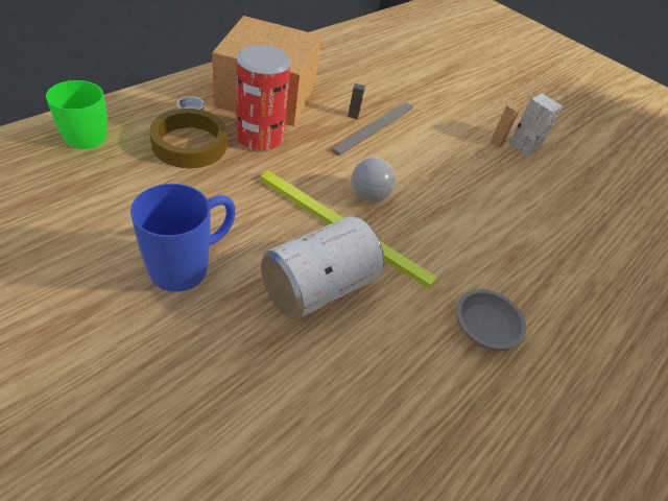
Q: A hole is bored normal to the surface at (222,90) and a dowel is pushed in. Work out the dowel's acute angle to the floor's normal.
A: ~90 deg.
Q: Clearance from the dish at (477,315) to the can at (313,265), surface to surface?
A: ~8.9 centimetres.
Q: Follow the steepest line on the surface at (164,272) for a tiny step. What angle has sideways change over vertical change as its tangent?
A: ~5 deg.
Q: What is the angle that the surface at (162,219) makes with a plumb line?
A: ~4 deg.
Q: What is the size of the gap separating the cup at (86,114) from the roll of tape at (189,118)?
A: ~5.2 centimetres.
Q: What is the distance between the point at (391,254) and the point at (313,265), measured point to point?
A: ~14.1 centimetres.
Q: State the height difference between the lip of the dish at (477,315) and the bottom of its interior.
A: ~1.2 centimetres.
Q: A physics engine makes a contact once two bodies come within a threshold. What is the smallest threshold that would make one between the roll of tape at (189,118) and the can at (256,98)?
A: ~1.4 centimetres.
